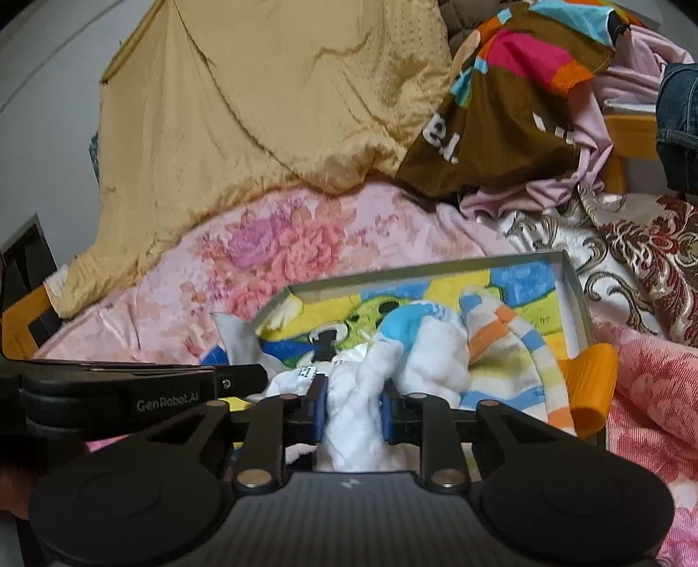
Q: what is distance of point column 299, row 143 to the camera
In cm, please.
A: 70.3cm
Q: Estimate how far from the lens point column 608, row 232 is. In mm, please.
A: 238mm
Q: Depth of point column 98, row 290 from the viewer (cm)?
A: 61.9cm
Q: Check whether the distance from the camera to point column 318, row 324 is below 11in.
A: No
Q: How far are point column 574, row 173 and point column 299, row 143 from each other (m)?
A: 0.572m
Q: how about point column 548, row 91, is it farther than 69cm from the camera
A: No
